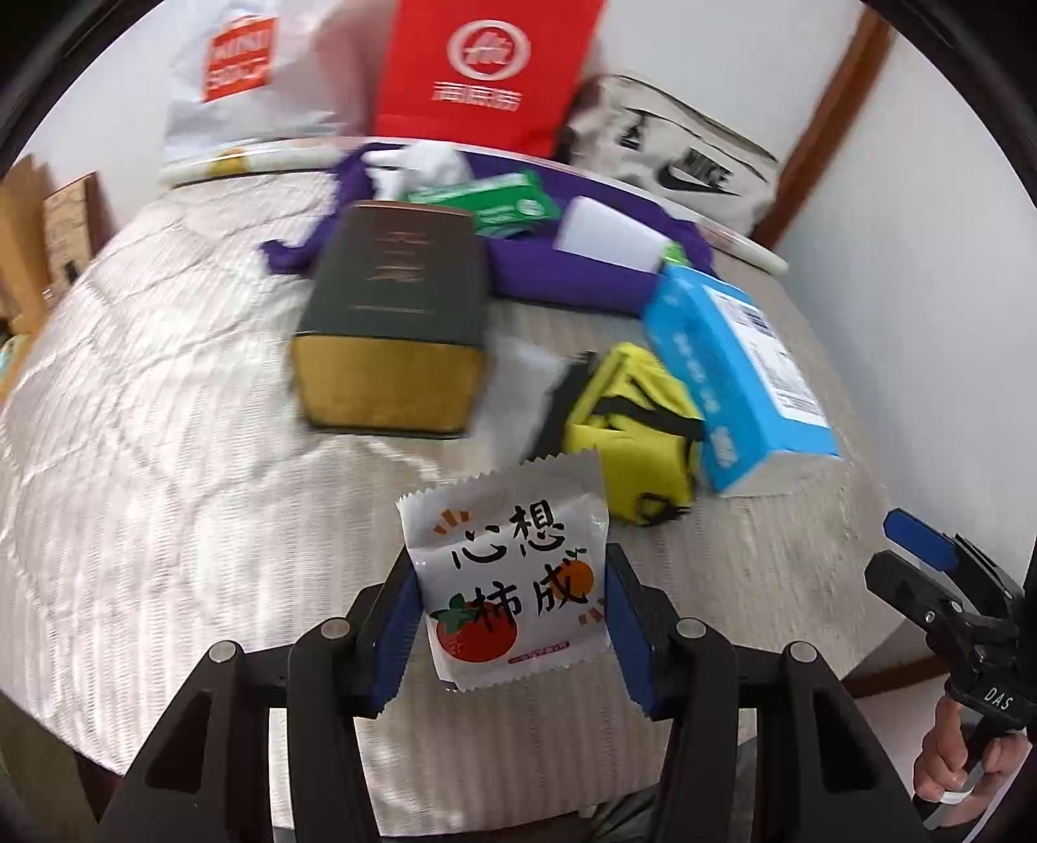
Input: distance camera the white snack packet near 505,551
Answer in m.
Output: It's roughly 0.100 meters from the lens.
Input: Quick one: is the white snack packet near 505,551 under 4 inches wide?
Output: Yes
